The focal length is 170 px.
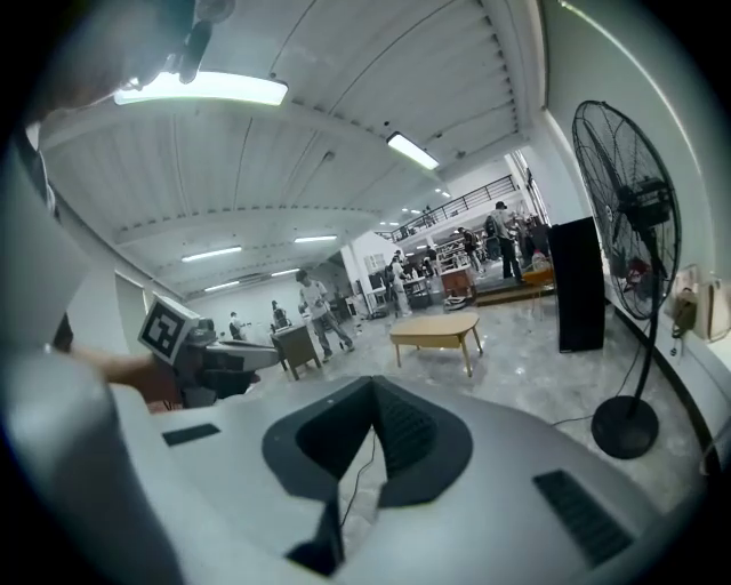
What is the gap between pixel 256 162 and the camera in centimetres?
156.9

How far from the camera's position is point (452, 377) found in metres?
1.40

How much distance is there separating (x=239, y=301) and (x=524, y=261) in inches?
319.14

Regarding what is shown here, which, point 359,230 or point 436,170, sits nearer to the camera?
point 436,170

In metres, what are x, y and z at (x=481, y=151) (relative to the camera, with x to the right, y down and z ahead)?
(2.105, -2.656, 2.424)

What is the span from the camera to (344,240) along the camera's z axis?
17.276 feet

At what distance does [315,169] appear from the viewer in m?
2.15

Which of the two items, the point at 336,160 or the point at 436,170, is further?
the point at 436,170

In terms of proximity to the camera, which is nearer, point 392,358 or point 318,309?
point 392,358

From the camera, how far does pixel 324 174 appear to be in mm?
2318

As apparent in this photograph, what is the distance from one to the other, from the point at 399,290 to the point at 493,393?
314.5 centimetres

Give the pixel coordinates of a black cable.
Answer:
(361, 473)

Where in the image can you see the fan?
(632, 217)

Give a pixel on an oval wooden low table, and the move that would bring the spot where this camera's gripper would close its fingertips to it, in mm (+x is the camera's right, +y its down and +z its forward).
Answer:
(434, 330), offset (593, 332, 1419)

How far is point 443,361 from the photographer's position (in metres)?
1.72

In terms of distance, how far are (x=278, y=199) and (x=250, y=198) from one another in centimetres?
46.7

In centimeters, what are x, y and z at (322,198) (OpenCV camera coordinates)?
(-94.0, -175.3, 299.9)

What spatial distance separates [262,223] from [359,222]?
254.8cm

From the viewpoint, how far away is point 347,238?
5.22 meters

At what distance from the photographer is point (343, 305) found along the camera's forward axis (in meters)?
5.62
